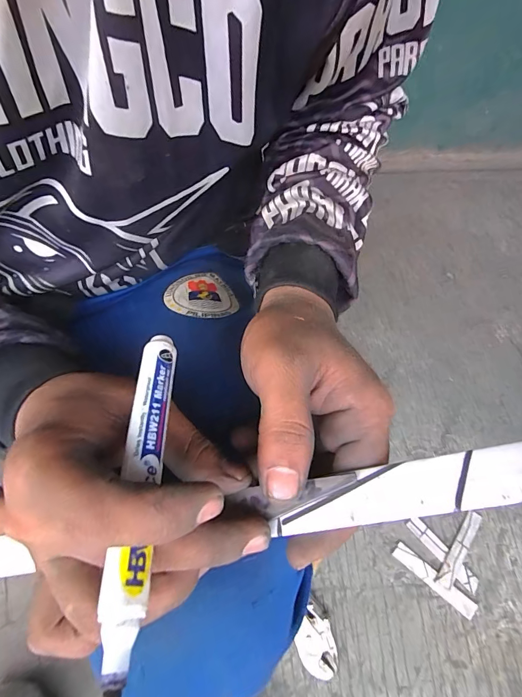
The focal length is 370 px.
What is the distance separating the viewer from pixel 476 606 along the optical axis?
0.56 meters

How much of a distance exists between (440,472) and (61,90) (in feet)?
0.75

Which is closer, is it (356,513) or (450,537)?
(356,513)

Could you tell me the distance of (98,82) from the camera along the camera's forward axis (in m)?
0.15

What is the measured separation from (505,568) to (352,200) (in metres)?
0.64

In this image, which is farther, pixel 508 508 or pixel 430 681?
pixel 508 508

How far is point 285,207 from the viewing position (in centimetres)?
25.6

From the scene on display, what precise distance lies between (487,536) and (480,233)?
65.3 cm

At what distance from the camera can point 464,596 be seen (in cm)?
56.4

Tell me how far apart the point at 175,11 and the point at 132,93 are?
0.115 feet

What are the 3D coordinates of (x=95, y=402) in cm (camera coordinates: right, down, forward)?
(-7.3, 2.4, 16.5)

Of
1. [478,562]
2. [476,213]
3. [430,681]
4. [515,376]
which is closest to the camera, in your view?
[430,681]

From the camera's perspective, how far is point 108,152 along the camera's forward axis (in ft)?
0.59

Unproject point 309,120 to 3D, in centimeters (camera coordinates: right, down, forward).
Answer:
(3.4, -16.1, 26.4)

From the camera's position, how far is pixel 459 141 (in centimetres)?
86.9

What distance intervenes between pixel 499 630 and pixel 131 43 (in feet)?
2.55

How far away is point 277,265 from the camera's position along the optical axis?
22.0 centimetres

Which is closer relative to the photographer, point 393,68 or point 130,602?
point 130,602

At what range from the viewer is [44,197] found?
22.4cm

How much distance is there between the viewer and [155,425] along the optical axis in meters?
0.15

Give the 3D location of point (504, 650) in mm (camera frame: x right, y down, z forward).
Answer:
(350, 433, 537)

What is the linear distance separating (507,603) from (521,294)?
591 millimetres

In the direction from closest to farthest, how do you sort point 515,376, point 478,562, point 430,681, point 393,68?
point 393,68
point 430,681
point 478,562
point 515,376
